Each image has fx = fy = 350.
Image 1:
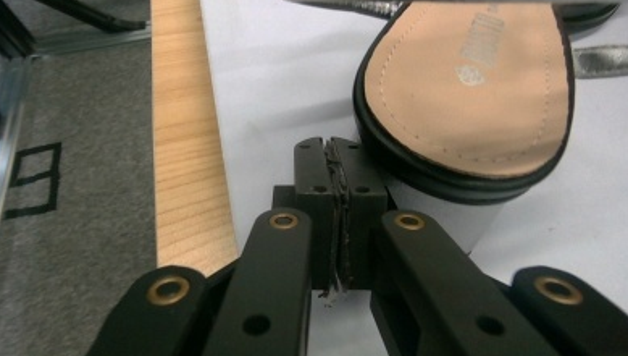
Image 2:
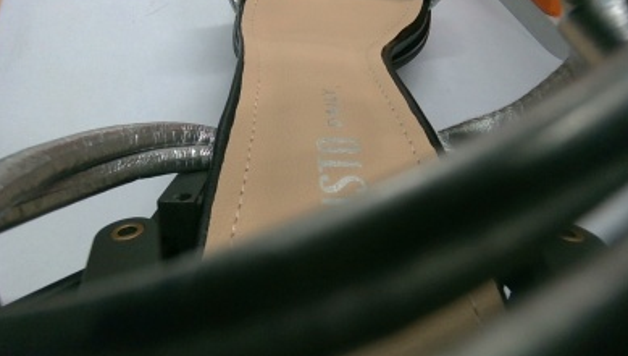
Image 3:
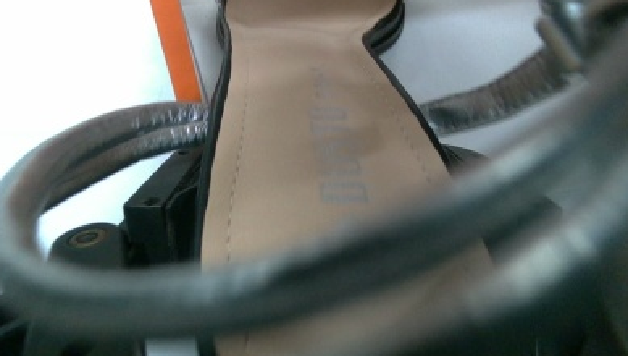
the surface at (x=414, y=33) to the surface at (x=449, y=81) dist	3.4cm
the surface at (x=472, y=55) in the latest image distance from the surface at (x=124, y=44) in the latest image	16.7cm
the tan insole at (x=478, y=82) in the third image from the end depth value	8.7cm
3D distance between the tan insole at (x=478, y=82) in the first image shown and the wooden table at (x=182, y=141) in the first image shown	12.5cm
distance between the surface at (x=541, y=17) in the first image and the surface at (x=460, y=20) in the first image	2.4cm
